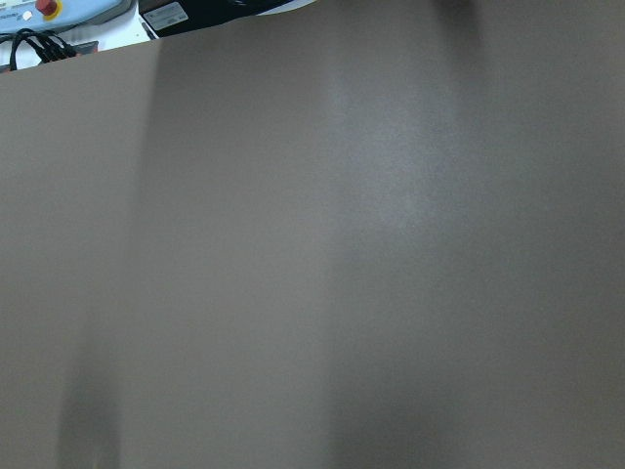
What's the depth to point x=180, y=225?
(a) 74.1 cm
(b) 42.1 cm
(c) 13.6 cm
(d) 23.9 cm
b
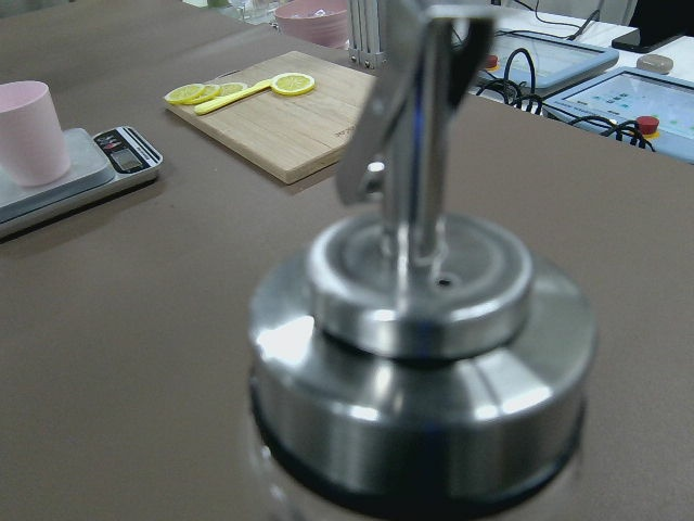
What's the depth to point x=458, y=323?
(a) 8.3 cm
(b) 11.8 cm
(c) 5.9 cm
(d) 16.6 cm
d
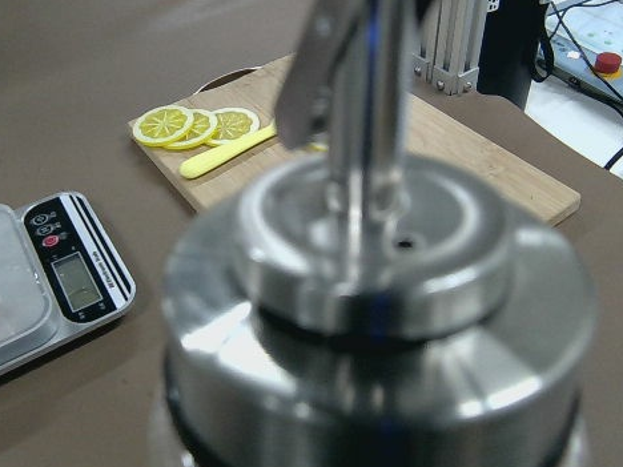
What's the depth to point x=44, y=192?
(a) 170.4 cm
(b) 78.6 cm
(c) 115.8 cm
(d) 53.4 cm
d
